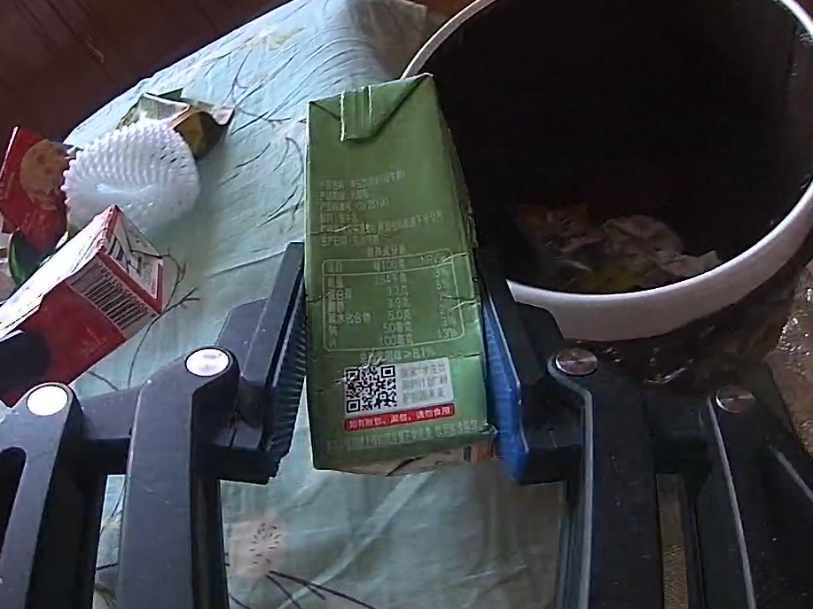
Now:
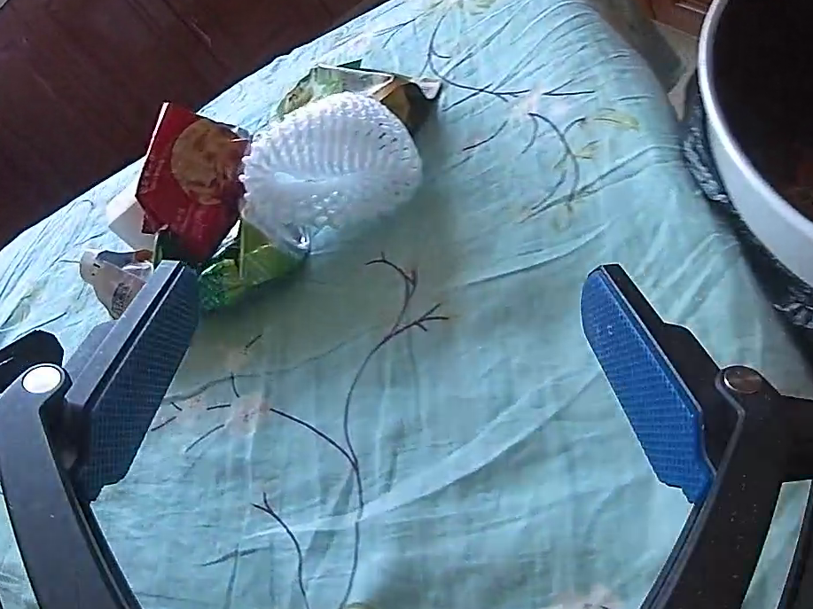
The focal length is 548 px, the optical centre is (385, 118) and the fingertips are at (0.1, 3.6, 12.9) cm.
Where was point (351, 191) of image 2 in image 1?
[146, 200]
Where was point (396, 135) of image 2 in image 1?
[178, 155]
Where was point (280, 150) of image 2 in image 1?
[90, 166]
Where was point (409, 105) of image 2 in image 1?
[203, 130]
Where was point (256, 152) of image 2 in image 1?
[72, 168]
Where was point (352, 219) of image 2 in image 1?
[148, 223]
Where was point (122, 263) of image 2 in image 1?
out of view
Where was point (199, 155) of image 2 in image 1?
[41, 169]
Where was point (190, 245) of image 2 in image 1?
[35, 243]
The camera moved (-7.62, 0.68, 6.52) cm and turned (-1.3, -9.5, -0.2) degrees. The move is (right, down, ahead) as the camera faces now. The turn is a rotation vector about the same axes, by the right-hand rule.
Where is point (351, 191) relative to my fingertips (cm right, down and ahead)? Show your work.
Same point in image 1: (146, 200)
Lens distortion: too large to triangulate
Estimated depth ≈ 25.5 cm
Right of the camera = (x - centre x) * depth / focal length = (351 - 385) * 25.5 / 548 = -1.6 cm
Down from the camera = (y - centre y) * depth / focal length = (191 - 118) * 25.5 / 548 = 3.4 cm
From the fingertips = (right, down, depth) - fingertips = (-1.6, 3.4, 25.5) - (0.1, 3.6, 12.9) = (-1.7, -0.2, 12.6) cm
If I closed now, would that point be between the fingertips? no
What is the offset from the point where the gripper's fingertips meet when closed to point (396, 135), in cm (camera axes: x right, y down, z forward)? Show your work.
Same point in image 1: (178, 155)
Lens distortion: too large to triangulate
Estimated depth ≈ 25.9 cm
Right of the camera = (x - centre x) * depth / focal length = (396 - 385) * 25.9 / 548 = 0.5 cm
Down from the camera = (y - centre y) * depth / focal length = (135 - 118) * 25.9 / 548 = 0.8 cm
From the fingertips = (right, down, depth) - fingertips = (0.5, 0.8, 25.9) - (0.1, 3.6, 12.9) = (0.4, -2.8, 13.0) cm
If I closed now, would that point be between the fingertips? no
